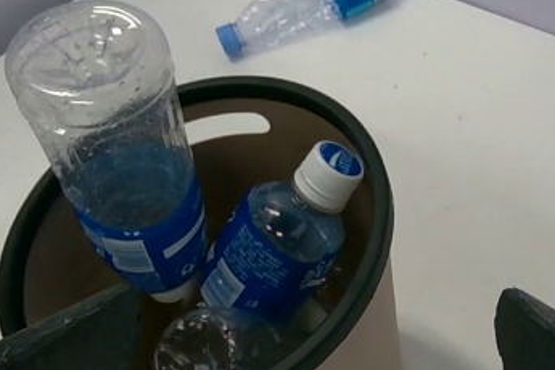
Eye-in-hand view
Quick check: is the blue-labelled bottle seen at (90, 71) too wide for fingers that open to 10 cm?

No

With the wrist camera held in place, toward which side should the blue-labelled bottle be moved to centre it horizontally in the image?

Right

